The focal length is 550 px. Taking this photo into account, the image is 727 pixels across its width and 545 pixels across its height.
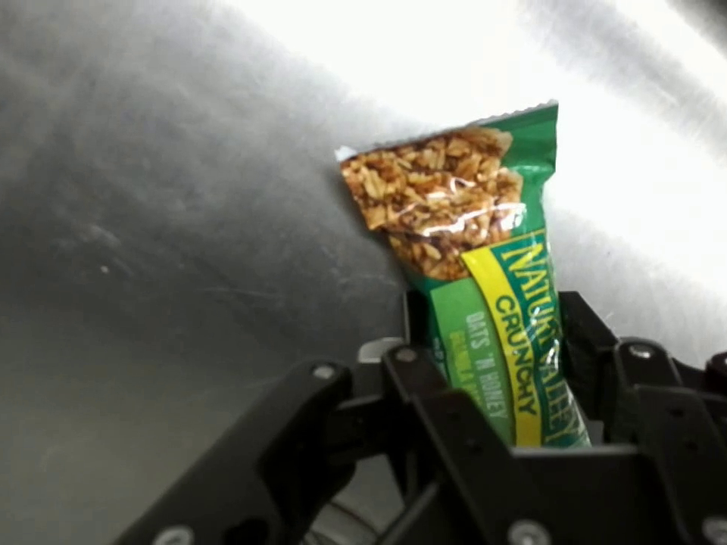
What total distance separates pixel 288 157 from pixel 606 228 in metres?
0.102

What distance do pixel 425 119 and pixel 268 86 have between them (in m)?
0.046

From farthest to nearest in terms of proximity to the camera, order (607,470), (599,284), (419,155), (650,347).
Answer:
(599,284), (419,155), (650,347), (607,470)

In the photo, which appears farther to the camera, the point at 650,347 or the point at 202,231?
the point at 202,231

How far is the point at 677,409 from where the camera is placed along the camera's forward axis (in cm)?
9.4

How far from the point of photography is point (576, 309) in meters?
0.150

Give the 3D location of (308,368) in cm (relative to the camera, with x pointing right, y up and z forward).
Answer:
(-1.2, -2.1, 12.2)

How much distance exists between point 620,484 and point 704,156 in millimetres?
131

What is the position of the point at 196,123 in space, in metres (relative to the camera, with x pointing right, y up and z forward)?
(-0.046, 0.041, 0.155)

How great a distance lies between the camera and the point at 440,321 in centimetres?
15.1

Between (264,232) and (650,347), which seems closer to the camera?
(650,347)

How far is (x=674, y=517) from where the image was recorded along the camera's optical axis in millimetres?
70

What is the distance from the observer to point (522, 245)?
0.490ft

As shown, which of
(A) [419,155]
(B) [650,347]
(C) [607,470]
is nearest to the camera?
(C) [607,470]

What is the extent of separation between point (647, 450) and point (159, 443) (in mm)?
137

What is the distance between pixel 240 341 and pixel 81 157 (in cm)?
6.6

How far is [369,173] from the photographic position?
0.152 meters

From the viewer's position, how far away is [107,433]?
168 millimetres

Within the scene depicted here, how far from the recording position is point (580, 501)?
0.083m

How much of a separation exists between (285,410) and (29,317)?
0.311 ft

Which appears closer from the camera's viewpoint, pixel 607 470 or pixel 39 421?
pixel 607 470

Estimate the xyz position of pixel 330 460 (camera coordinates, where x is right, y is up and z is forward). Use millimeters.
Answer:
(-7, -40, 119)

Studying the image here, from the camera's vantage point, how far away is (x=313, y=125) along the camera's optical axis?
159 millimetres
